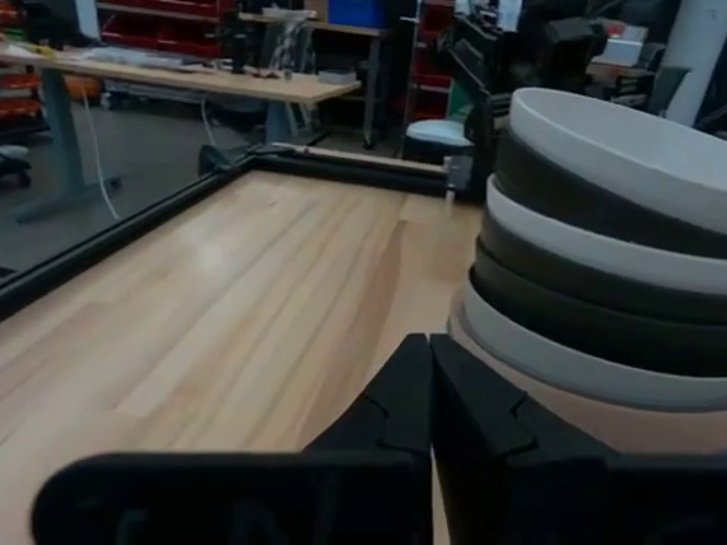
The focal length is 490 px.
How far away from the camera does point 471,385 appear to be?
7.7cm

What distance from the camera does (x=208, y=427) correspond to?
11.51 inches

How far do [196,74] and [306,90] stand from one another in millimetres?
522

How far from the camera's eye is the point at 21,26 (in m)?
2.701

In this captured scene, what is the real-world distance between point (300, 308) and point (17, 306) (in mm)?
215

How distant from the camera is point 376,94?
4894 millimetres

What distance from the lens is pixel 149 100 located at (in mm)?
5380

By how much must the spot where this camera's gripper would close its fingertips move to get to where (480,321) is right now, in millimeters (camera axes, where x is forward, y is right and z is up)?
(103, 35, -1)

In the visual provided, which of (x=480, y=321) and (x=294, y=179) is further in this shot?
(x=294, y=179)

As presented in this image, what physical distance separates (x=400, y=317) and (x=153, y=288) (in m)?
0.210

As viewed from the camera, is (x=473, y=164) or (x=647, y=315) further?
(x=473, y=164)

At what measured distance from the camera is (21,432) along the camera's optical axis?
27.9 cm

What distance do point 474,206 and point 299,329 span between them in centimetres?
40.7

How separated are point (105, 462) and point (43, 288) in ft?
1.472

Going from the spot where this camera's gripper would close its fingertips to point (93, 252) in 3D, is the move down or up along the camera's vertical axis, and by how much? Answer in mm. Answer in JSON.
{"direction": "up", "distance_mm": 39}

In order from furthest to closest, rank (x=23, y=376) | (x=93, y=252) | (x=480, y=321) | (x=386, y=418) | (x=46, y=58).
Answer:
(x=46, y=58) → (x=93, y=252) → (x=23, y=376) → (x=480, y=321) → (x=386, y=418)

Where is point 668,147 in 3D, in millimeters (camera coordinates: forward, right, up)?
(255, 165, 68)

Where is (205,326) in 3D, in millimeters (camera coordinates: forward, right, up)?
(383, -121, -41)

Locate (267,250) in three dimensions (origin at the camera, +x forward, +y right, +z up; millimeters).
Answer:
(511, -98, 23)

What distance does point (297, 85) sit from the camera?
2293mm

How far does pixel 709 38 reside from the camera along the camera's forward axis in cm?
417.7

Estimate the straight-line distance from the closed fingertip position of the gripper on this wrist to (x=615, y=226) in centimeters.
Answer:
10.3

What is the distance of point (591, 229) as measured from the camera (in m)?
0.175

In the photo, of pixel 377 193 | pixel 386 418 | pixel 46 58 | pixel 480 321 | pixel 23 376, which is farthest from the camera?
pixel 46 58

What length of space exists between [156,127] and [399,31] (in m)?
2.452

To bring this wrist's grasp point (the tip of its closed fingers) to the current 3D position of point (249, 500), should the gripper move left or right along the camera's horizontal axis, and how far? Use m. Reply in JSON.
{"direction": "left", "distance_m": 0.024}
